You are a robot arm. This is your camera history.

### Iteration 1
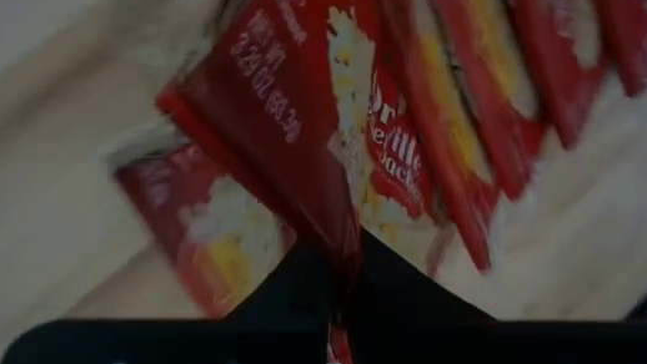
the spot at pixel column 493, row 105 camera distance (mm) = 198
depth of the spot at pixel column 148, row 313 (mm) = 197

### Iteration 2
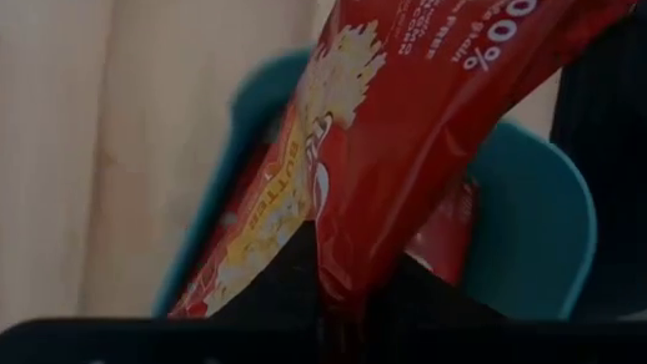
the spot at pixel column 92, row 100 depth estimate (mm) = 266
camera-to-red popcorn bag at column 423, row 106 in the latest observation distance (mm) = 64
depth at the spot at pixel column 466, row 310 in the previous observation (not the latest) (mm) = 64
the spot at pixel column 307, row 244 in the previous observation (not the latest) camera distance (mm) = 89
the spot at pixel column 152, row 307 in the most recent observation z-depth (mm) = 287
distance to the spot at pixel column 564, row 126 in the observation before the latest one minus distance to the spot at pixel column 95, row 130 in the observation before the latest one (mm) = 59
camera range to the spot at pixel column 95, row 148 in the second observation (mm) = 269
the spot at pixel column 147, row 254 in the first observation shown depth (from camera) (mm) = 189
